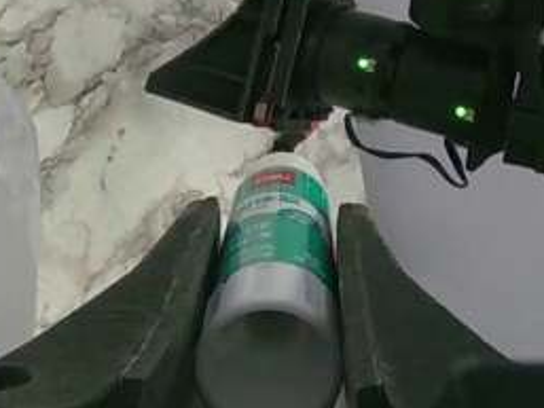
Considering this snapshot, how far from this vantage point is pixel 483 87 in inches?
16.45

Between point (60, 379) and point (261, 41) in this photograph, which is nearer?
point (60, 379)

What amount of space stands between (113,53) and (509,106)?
0.24 metres

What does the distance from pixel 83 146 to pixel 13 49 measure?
3.00 inches

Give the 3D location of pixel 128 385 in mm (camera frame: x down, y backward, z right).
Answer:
(16, -78, -13)

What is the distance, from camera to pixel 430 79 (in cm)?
42.8

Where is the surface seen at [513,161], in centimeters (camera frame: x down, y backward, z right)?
(-2.2, -41.8, 12.4)

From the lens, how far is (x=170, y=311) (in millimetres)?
100

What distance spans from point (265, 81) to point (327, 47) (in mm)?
41

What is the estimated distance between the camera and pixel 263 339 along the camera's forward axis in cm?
11.3

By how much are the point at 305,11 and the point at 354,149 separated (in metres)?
0.42

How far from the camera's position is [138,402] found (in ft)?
0.26

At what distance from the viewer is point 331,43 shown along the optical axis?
449 millimetres

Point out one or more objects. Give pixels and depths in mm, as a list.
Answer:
- glue stick (269, 307): 110 mm

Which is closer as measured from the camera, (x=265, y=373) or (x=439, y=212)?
(x=265, y=373)

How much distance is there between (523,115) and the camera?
0.40 metres

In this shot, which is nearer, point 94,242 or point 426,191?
point 94,242

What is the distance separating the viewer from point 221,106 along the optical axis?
49.0cm
